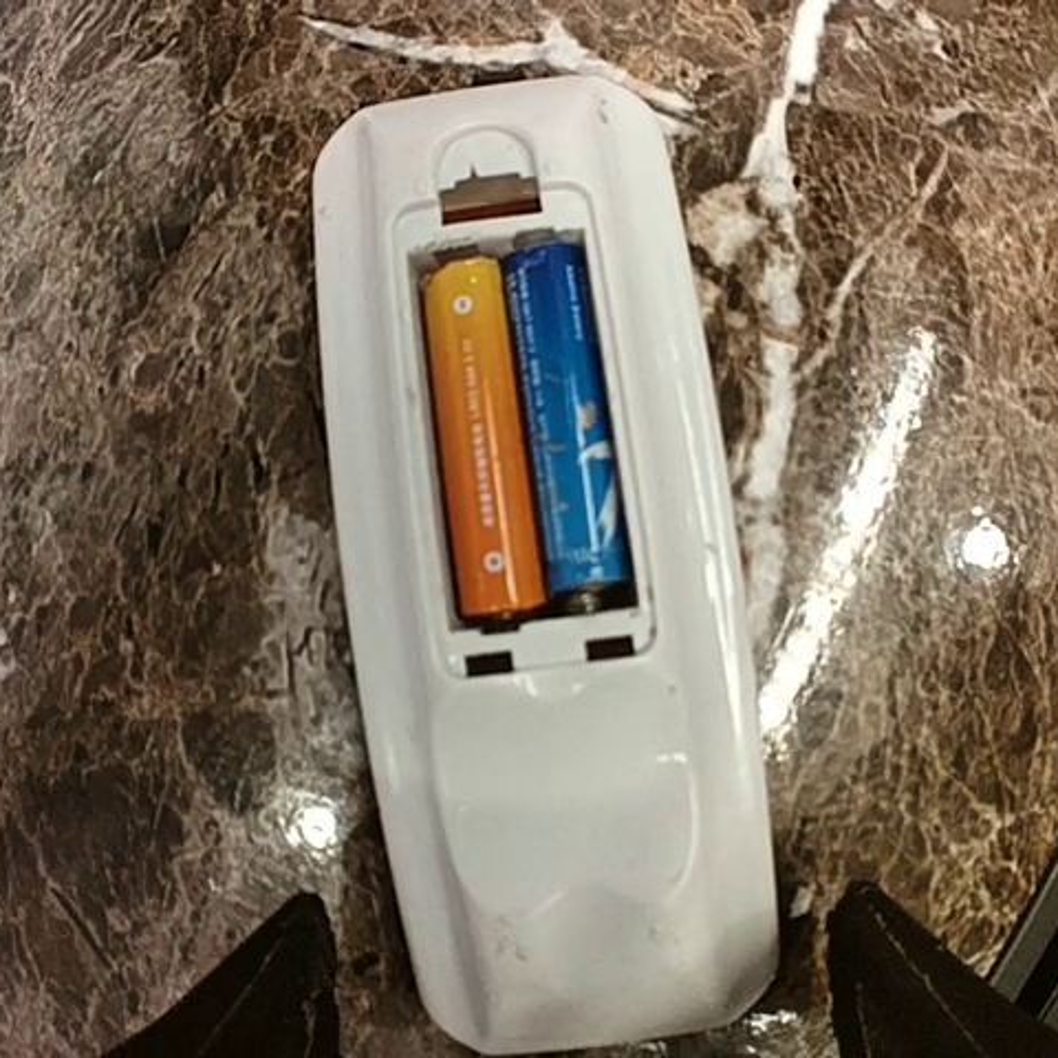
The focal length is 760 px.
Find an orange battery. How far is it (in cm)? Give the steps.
Location: (490, 508)
Edge pixels: (456, 262), (504, 618)
Size in the image = √((504 − 456)² + (618 − 262)²) = 359 px
Real size ≈ 4.3 cm
Distance = focal length × real size ÷ size in the image = 760 × 4.3 ÷ 359 = 9.1 cm
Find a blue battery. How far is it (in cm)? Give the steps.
Location: (545, 276)
Edge pixels: (542, 246), (595, 608)
Size in the image = √((595 − 542)² + (608 − 246)²) = 366 px
Real size ≈ 4.4 cm
Distance = focal length × real size ÷ size in the image = 760 × 4.4 ÷ 366 = 9.1 cm
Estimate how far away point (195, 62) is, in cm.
10.9
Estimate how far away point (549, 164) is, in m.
0.09
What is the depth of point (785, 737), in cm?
10.3
